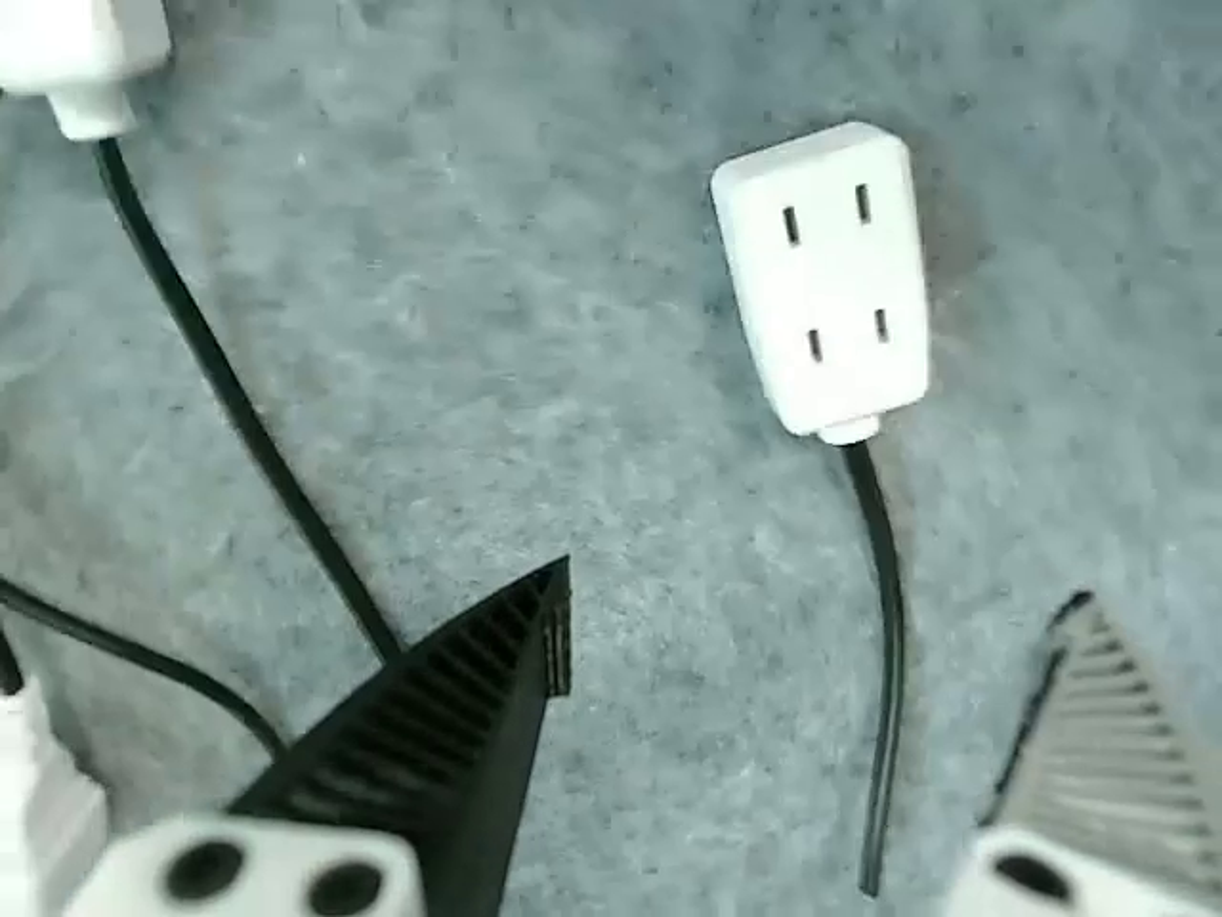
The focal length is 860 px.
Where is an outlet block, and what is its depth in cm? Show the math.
Location: (825, 304)
Opposite edges: (802, 139), (866, 416)
Size in the image = sqrt((866 - 802)^2 + (416 - 139)^2) = 284 px
Actual size ≈ 5.0 cm
Distance = focal length * actual size / size in the image = 860 * 5.0 / 284 = 15.1 cm
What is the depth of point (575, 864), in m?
0.23
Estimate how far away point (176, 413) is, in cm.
16.9
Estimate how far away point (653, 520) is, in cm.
18.4
